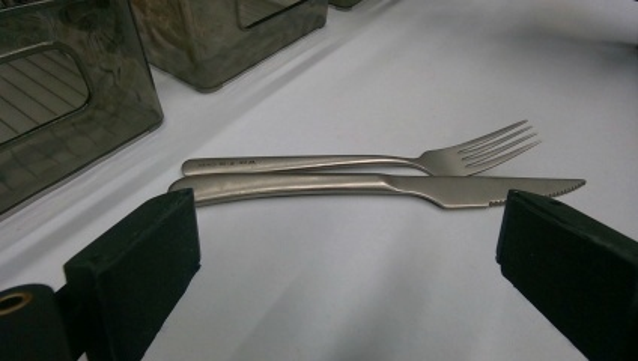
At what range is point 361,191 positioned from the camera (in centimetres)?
17.2

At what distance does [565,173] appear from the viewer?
198 millimetres

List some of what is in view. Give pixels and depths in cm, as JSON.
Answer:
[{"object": "fork", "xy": [361, 160], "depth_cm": 18.6}]

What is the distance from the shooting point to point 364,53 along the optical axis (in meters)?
0.277

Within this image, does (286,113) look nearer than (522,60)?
Yes

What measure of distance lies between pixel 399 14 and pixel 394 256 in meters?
0.282

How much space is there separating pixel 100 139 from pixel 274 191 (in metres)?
0.093

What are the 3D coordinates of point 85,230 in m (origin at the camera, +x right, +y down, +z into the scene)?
(-0.106, 0.023, 0.146)

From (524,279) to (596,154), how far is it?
0.195 m

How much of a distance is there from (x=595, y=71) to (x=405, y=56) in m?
0.172

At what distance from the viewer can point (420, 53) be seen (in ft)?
0.936

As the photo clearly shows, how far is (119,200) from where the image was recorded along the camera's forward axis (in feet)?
0.522

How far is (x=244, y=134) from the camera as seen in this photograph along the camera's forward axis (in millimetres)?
198

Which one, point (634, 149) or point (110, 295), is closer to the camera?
point (110, 295)

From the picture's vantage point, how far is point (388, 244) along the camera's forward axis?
0.154 meters

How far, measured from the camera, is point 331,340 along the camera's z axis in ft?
0.406

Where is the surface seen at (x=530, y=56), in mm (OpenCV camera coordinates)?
(194, -115, 298)

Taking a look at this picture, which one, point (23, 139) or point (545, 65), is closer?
point (23, 139)
